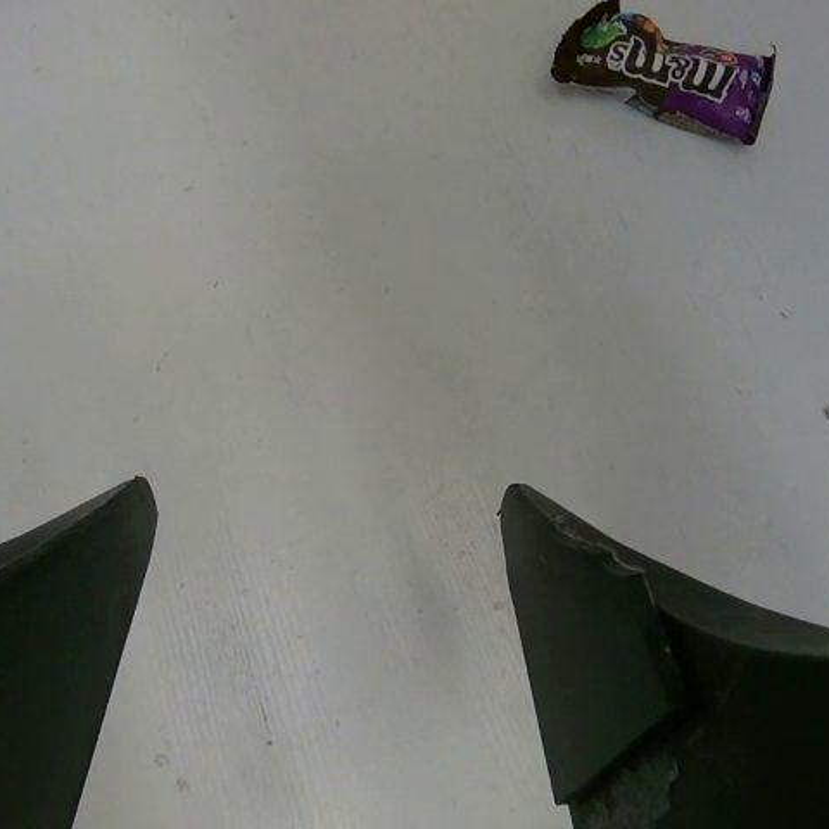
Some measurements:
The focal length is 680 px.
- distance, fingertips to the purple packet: 14.1 inches
